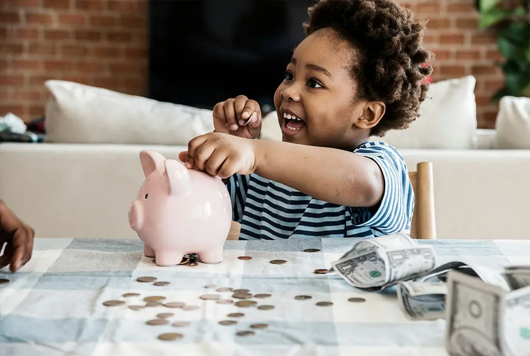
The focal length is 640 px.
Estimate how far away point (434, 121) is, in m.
2.076
